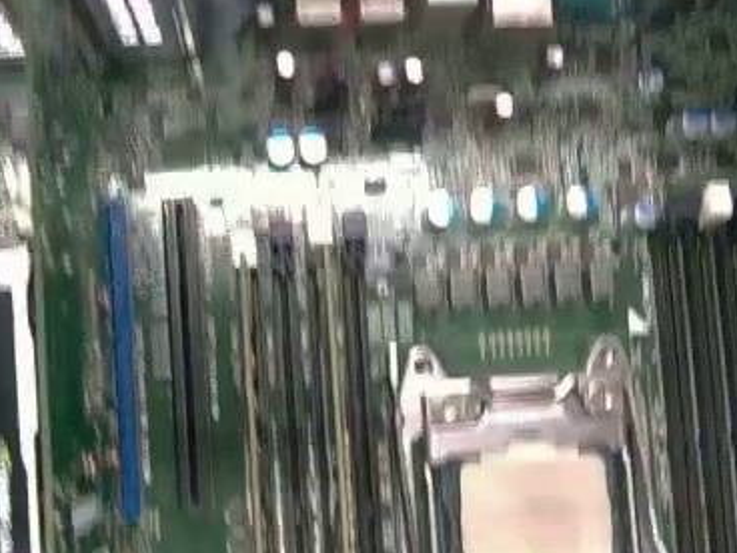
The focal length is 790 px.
Any idea how far the point at (407, 85) is from the CPU socket at pixel (533, 523)? Round it.
roughly 13cm

What is the Euclidean distance between the point at (501, 91) and the point at (521, 337)? Round it.
roughly 7cm

Estimate, in the real 3D scene, the distance from the point at (675, 69) to the point at (591, 523). Round it.
roughly 14cm

How far back from the lens is the CPU socket at pixel (533, 523)? Round it.
roughly 22cm

How much distance separates the camera from the point at (501, 91)? Round it.
roughly 24cm

Say how far the point at (735, 459) is from the point at (137, 435). Round it.
roughly 18cm

camera to the point at (137, 435) distance pls
Round it.
roughly 22cm

I want to know how far the point at (591, 523) is from the camera. Round it.
roughly 22cm

